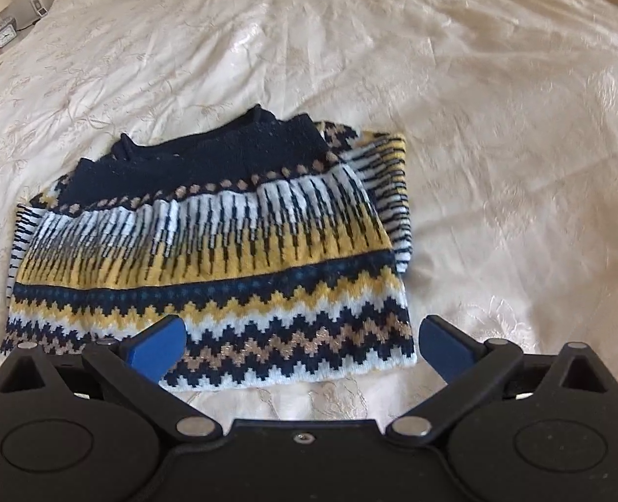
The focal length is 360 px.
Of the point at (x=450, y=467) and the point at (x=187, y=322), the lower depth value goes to the point at (x=450, y=467).
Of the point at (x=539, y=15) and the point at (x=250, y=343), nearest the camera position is the point at (x=250, y=343).
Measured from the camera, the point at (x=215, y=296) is 28cm away.
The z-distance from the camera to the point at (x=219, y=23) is 56cm.
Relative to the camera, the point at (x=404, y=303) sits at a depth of 25cm.
